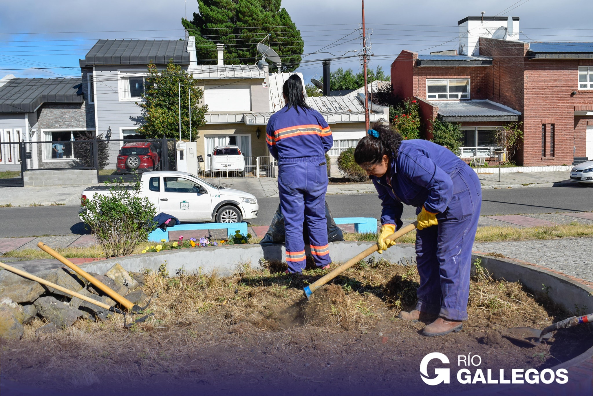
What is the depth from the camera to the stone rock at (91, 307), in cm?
410.5
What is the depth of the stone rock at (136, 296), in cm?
446.1
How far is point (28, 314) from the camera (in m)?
3.936
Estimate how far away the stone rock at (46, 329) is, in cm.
381.4
